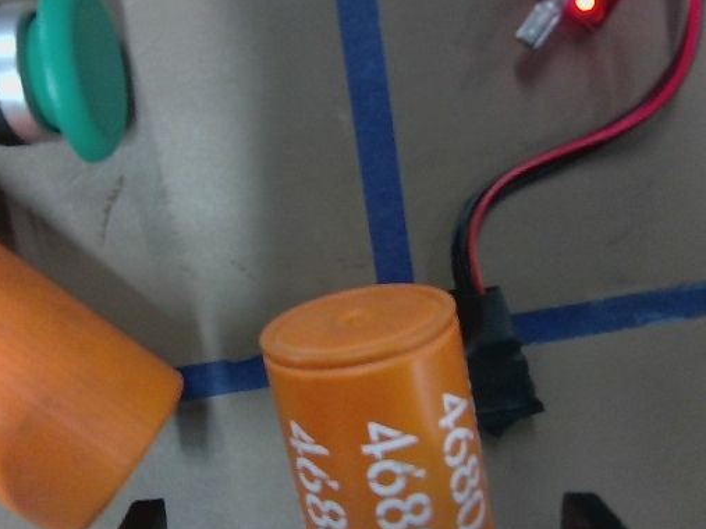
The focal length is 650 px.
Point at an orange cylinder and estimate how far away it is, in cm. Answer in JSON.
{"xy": [365, 364], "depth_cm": 12.7}
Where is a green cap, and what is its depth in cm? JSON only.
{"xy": [74, 74], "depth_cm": 13.1}
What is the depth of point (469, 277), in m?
0.173
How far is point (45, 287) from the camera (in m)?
0.149
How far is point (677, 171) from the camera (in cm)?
17.4
